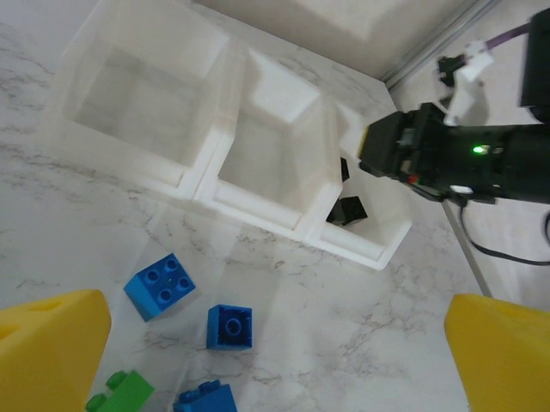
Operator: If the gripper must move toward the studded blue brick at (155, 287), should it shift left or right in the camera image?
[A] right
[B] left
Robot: B
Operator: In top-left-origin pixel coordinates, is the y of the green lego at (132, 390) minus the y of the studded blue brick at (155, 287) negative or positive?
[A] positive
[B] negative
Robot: A
